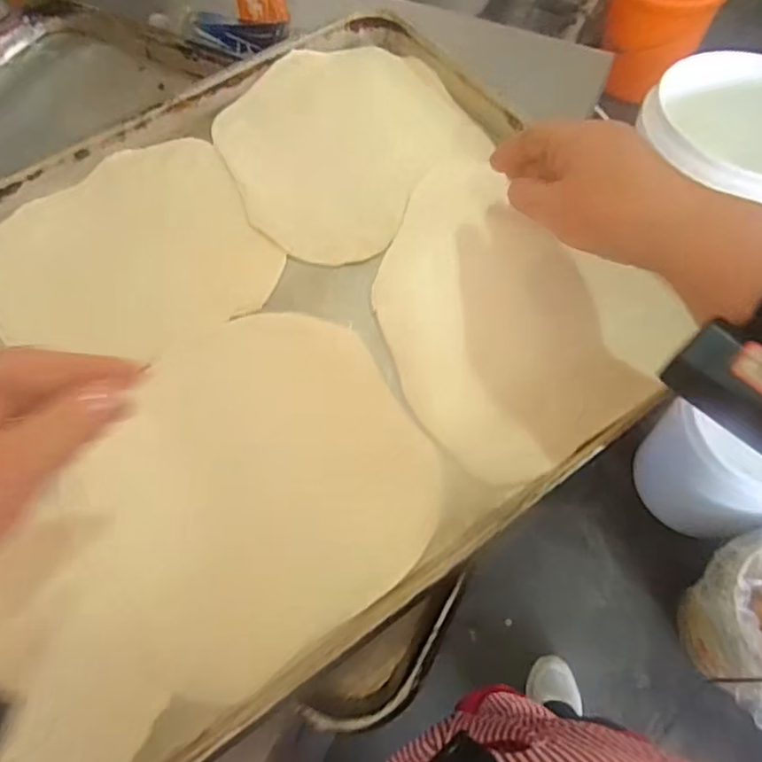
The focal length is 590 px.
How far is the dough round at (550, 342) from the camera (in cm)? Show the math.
Edge pixels: (404, 215), (661, 389)
Real span ≈ 20.0 cm
Span in pixels = √((661 − 404)² + (389 − 215)²) = 310 px
Distance from the camera = focal length × real span / span in pixels = 590 × 20.0 / 310 = 38.1 cm
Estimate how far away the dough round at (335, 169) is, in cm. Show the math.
Edge pixels: (253, 226), (428, 69)
Real span ≈ 18.0 cm
Span in pixels = √((428 − 253)² + (226 − 69)²) = 235 px
Distance from the camera = focal length × real span / span in pixels = 590 × 18.0 / 235 = 45.2 cm
